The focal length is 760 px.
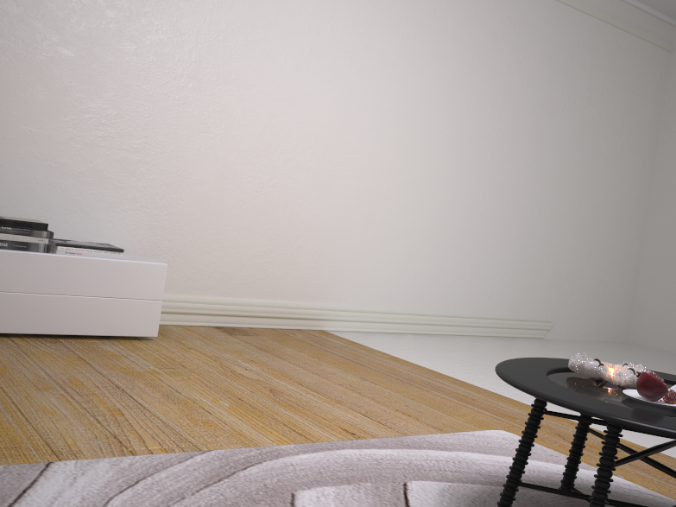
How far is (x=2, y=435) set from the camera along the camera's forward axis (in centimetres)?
239

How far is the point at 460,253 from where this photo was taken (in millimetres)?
6097

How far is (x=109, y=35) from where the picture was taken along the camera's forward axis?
4.36 m

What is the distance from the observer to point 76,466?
7.16ft

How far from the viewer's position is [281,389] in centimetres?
346

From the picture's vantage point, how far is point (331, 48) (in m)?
5.20

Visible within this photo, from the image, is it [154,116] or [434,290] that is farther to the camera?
[434,290]

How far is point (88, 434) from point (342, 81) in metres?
3.38

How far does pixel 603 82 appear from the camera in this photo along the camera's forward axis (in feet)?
22.5

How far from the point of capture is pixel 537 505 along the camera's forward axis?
235cm

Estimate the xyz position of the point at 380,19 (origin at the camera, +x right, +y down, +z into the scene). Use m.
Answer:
(0.30, -1.67, 5.39)

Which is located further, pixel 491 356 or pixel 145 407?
pixel 491 356

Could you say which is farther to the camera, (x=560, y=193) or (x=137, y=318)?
(x=560, y=193)

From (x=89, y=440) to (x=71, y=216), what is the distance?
220 centimetres

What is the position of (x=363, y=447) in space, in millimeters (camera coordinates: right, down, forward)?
(93, 683, 2715)

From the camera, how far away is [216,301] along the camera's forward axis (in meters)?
4.92

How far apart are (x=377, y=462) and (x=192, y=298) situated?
2522 mm

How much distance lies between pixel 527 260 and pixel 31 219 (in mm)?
4124

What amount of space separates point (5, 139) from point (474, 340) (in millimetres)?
3676

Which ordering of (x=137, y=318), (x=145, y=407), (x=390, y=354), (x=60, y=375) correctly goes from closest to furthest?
(x=145, y=407)
(x=60, y=375)
(x=137, y=318)
(x=390, y=354)

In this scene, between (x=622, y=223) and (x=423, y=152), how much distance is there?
262 centimetres

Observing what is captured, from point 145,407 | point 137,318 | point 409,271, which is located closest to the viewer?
point 145,407

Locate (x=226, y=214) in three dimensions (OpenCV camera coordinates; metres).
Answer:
(-0.71, -0.25, 4.91)
